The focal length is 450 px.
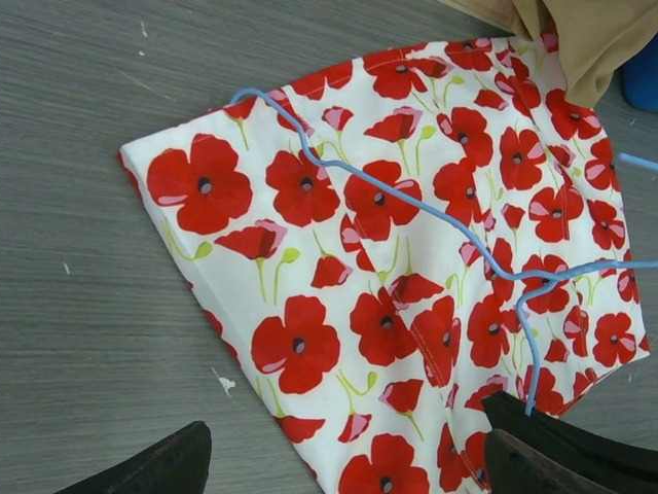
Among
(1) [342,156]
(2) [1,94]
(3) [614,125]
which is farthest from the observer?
(3) [614,125]

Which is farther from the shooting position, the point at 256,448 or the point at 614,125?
the point at 614,125

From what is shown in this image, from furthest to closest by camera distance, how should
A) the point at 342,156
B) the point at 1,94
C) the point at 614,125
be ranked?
the point at 614,125, the point at 342,156, the point at 1,94

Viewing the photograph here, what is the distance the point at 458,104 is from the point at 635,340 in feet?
1.001

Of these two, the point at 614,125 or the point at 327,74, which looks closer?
the point at 327,74

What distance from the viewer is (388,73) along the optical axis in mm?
333

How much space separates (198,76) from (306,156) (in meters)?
0.084

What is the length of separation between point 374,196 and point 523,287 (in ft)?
0.532

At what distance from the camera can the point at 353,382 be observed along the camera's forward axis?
0.304m

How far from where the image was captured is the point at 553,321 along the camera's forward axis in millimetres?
387

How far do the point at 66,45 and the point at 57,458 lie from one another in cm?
23.9

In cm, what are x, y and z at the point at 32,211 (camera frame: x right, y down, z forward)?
(-16.9, -2.0, 26.1)

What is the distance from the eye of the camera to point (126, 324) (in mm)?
286

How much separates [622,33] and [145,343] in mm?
442

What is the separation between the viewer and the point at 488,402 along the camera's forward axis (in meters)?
0.302

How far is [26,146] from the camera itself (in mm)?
256

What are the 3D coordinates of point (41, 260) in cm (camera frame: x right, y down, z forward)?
(-16.6, 0.8, 26.6)

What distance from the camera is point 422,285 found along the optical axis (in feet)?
1.047

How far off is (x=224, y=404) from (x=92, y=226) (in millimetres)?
139

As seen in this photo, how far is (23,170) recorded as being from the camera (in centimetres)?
25.7

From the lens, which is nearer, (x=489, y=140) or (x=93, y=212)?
(x=93, y=212)

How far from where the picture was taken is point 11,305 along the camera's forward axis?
0.263 meters

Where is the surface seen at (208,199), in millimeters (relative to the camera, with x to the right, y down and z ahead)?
(-74, -29, 279)
